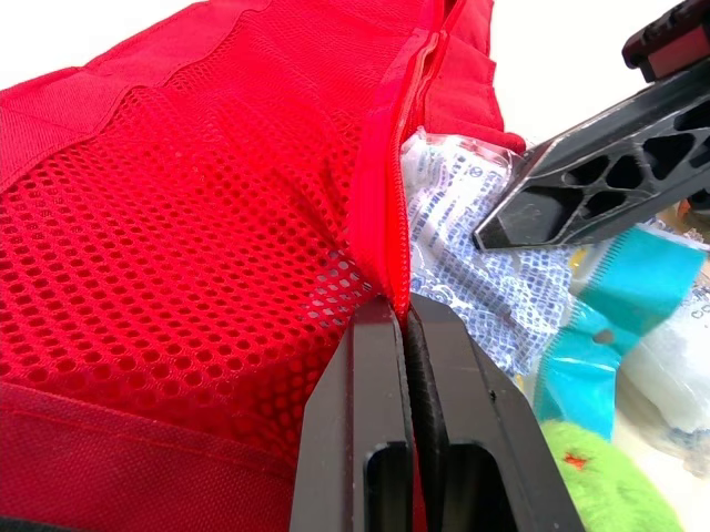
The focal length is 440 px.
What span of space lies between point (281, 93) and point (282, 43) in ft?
0.145

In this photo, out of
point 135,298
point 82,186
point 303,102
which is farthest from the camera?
point 303,102

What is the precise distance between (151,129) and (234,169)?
33 millimetres

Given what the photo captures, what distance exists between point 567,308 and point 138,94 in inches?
5.97

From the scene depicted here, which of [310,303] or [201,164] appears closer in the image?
[310,303]

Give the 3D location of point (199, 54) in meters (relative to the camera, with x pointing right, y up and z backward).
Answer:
(-0.064, 0.087, -0.176)

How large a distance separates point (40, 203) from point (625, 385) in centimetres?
16.4

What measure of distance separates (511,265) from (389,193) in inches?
1.43

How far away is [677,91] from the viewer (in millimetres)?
103

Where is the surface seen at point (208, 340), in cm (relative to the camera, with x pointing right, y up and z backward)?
(-3.0, -1.5, -8.8)

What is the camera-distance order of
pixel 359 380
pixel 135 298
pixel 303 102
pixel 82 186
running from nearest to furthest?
pixel 359 380 → pixel 135 298 → pixel 82 186 → pixel 303 102

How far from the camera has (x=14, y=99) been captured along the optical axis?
0.137 metres

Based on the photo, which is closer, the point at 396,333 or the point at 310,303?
the point at 396,333

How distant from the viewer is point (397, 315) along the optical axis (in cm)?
8.5

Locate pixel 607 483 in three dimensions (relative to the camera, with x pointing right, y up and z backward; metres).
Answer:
(0.047, -0.040, -0.080)

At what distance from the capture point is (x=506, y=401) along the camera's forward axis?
6.4cm

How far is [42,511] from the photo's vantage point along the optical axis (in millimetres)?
70

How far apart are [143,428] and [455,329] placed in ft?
0.186

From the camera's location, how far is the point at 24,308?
84 millimetres

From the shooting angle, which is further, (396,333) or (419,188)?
(419,188)

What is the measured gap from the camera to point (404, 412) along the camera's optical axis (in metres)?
0.062

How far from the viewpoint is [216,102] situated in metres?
0.150

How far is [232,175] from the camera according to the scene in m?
0.127
